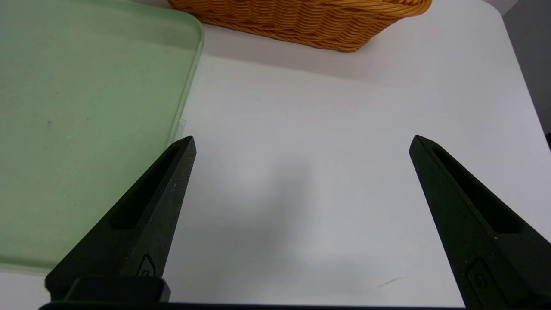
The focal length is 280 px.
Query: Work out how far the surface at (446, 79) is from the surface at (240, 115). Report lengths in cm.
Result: That's roughly 25.6 cm.
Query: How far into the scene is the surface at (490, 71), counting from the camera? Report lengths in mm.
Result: About 356 mm from the camera.
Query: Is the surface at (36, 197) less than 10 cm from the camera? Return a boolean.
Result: False
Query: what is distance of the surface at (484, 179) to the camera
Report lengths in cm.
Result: That's 28.1 cm.
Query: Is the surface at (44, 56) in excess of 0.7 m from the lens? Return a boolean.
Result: False
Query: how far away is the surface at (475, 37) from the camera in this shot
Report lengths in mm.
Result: The camera is 384 mm from the surface at (475, 37).
